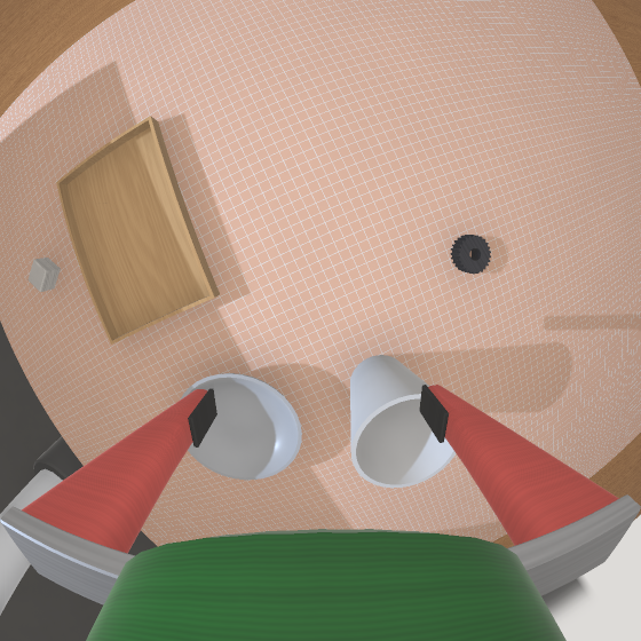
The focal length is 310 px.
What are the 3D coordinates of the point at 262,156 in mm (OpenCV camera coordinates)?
(-44, -126, 215)

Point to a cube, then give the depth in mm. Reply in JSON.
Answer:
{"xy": [44, 274], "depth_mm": 204}

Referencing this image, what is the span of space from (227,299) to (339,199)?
11.7cm

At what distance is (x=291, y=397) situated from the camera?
0.26 m

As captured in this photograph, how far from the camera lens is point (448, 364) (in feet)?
0.86

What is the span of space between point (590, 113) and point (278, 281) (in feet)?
1.29

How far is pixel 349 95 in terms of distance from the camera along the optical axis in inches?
8.03

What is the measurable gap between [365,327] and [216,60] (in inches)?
10.43

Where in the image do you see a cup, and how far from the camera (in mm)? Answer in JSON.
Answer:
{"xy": [396, 429], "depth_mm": 233}

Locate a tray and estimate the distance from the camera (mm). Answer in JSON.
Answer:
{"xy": [134, 234], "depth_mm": 221}

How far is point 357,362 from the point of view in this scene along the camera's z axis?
25.8 cm

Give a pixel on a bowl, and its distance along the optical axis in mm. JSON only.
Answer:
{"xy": [247, 428], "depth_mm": 266}

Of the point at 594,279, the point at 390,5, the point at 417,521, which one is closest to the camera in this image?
the point at 390,5

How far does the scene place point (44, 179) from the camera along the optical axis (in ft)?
0.66

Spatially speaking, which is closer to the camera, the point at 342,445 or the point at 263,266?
the point at 263,266

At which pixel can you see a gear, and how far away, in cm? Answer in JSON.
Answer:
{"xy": [476, 254], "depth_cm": 23.1}

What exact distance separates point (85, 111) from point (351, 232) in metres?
0.28

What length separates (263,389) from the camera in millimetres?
250

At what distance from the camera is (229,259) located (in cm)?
23.3

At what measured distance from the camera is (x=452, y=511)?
314 millimetres

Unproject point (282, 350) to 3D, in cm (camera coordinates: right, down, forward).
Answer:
(-3.1, 2.5, 25.3)

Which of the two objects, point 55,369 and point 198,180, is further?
point 55,369
